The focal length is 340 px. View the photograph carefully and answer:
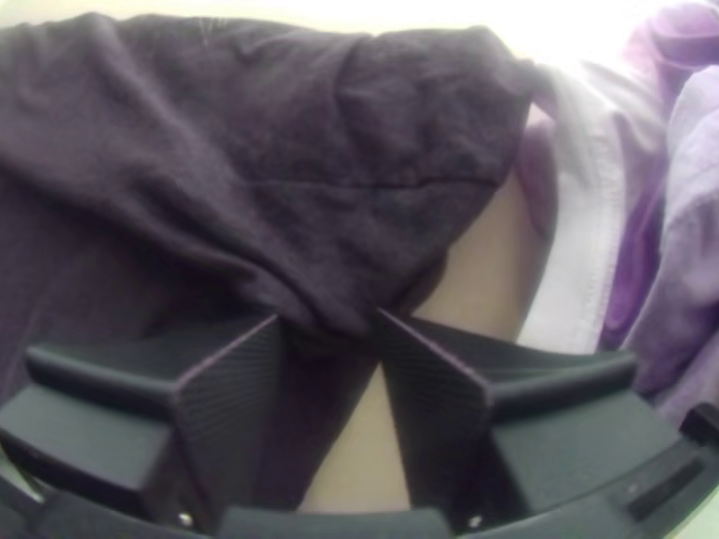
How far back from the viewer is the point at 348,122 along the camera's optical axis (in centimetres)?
11.6

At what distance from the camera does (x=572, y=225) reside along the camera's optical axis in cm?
10.9

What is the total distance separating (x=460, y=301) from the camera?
0.155 meters

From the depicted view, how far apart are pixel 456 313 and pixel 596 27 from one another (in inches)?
10.32

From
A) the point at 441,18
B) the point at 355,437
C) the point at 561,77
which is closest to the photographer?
the point at 561,77

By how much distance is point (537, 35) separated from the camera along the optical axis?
0.566ft

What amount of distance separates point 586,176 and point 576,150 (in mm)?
12

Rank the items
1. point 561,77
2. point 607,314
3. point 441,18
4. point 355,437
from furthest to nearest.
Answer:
point 441,18, point 355,437, point 561,77, point 607,314

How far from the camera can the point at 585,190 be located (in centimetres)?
10.6

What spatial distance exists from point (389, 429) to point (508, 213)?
0.390 feet

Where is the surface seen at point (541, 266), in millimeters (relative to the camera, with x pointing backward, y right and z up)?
(-157, 92, -1)

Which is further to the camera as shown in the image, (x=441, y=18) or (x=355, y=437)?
(x=441, y=18)

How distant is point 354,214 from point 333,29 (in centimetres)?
13.5

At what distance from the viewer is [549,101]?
0.386 ft

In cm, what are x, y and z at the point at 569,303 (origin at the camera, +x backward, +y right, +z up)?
(-10.0, 7.1, -1.4)

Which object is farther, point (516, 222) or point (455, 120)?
point (516, 222)

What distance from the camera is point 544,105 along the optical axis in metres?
0.123

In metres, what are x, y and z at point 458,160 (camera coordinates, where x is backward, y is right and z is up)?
(-0.115, 0.036, 0.038)

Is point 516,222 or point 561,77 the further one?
point 516,222

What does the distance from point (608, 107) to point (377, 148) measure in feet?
0.312

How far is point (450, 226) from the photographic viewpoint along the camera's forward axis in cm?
11.7

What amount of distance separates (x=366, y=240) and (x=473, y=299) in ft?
0.225

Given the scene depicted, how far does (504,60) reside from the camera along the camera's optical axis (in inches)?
4.59
